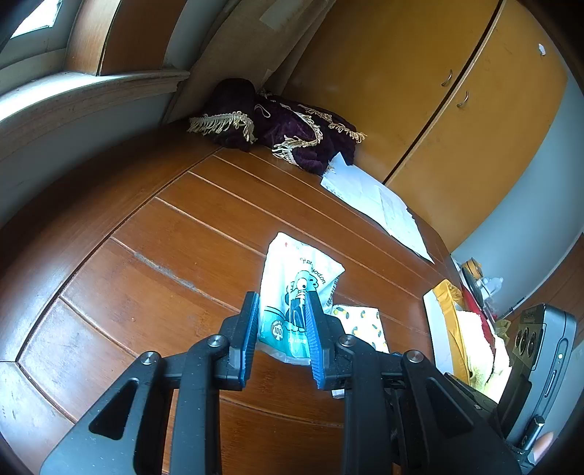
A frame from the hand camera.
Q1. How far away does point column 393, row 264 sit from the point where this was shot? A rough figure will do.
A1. It's 31 centimeters away.

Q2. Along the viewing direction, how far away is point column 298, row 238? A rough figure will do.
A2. 24 centimeters.

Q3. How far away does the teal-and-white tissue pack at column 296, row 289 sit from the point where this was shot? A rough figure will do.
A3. The teal-and-white tissue pack at column 296, row 289 sits about 12 centimeters away.

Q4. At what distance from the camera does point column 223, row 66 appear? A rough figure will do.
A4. Looks like 27 centimeters.

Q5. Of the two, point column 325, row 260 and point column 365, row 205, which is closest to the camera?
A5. Point column 325, row 260 is the nearer one.

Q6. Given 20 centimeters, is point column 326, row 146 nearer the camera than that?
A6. No.

